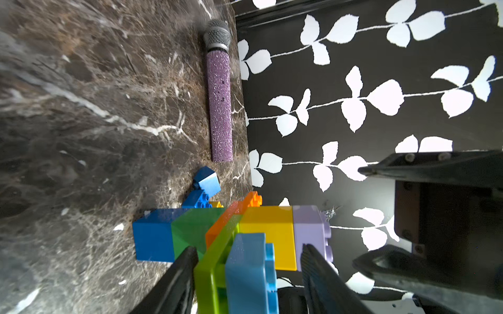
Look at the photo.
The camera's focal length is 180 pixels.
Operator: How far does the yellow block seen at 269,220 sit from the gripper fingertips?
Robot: 33 millimeters
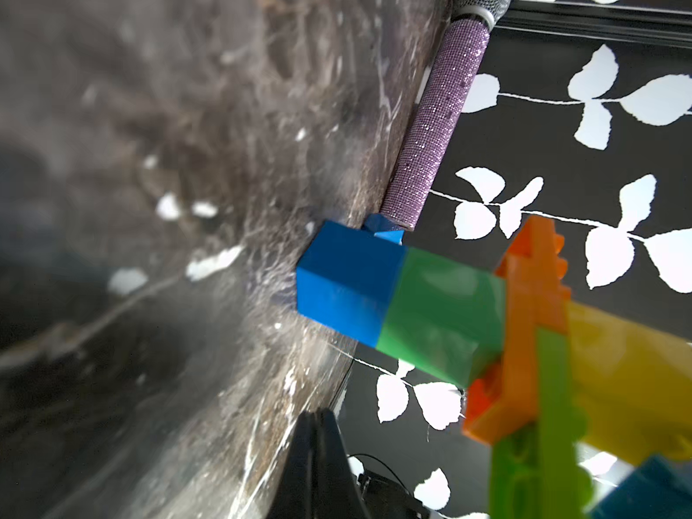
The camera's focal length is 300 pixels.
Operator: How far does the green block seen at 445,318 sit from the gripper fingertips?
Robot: 57 millimeters
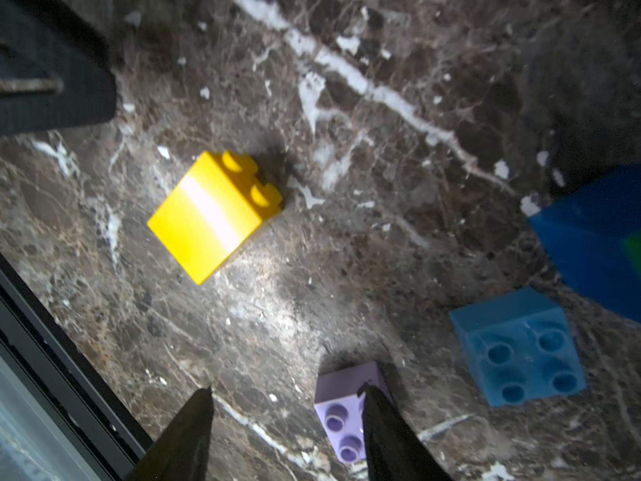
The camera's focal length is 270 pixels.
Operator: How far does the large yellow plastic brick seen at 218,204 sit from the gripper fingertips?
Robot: 70 millimeters
